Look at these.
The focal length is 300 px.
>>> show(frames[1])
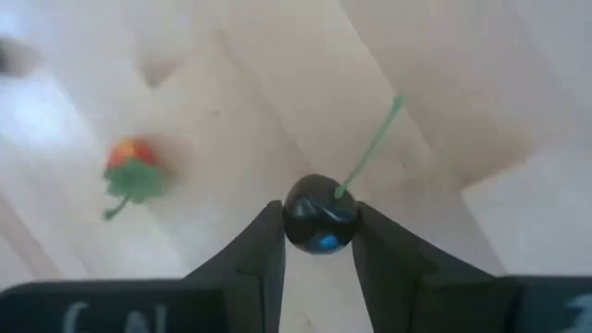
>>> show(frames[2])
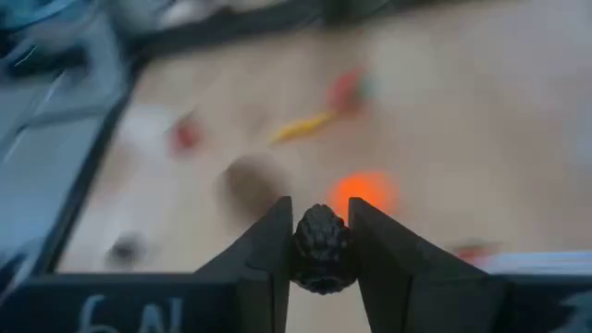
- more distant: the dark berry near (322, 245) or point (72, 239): Point (72, 239)
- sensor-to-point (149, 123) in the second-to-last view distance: 5.8 inches
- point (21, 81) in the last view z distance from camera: 21.4 inches
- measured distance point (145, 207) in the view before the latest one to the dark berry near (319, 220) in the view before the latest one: 4.4 inches
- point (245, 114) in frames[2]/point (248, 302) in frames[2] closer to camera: Point (248, 302) in frames[2]
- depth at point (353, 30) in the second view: 17.6 inches
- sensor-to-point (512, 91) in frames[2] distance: 12.9 inches
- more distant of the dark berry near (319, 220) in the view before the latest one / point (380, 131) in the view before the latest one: Point (380, 131) in the view before the latest one
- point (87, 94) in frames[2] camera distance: 19.1 inches
